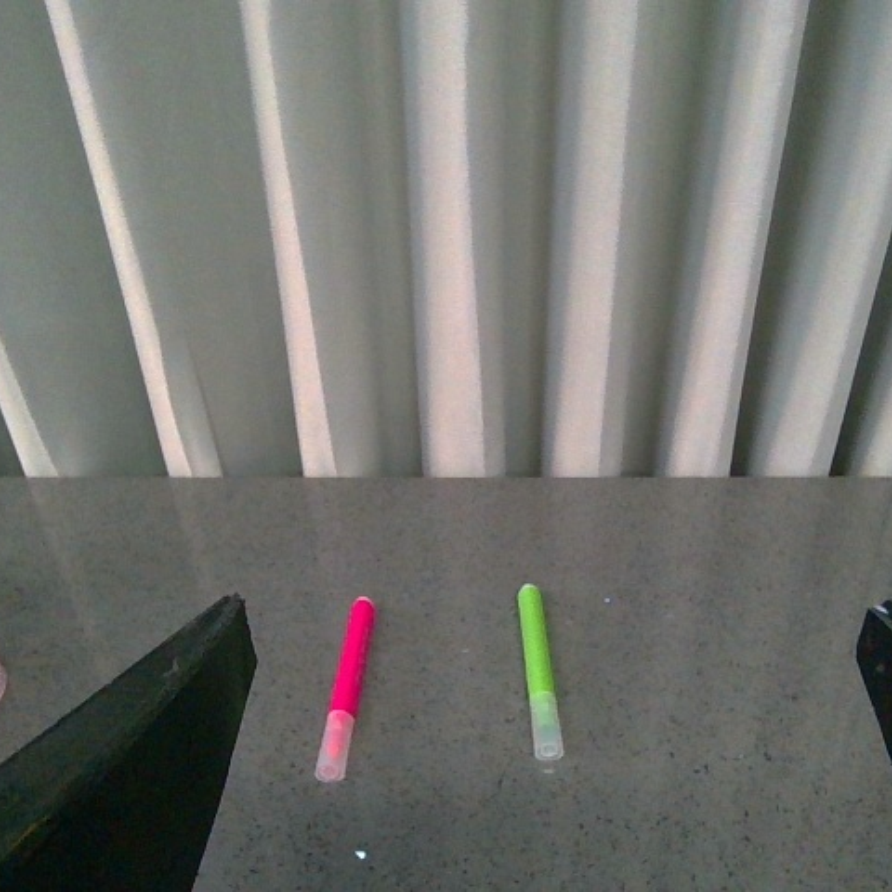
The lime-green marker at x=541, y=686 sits 35cm from the gripper's fingertips.
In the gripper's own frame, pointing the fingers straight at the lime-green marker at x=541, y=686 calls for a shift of 3cm right and 26cm down.
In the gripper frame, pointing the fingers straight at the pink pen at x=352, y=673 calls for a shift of 9cm left and 27cm down.
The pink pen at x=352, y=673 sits 37cm from the gripper's fingertips.
